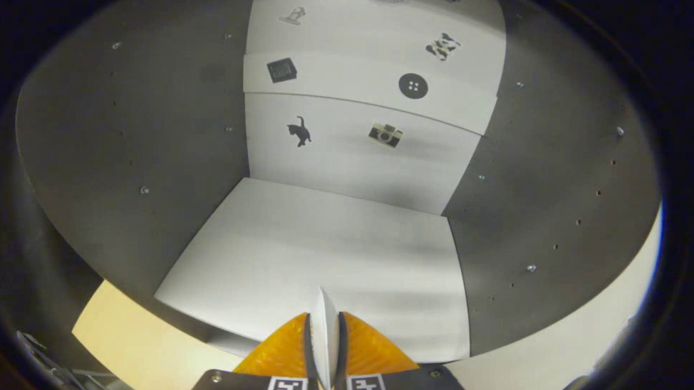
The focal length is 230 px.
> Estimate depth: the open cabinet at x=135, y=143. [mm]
121 mm.
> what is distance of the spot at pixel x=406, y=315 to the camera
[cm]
18.9 cm.
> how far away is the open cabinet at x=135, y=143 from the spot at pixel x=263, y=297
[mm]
189 mm.
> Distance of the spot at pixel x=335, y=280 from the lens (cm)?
20.9 cm.
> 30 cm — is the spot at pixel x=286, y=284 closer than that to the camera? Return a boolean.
True
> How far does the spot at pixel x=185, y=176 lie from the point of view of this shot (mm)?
196 mm.
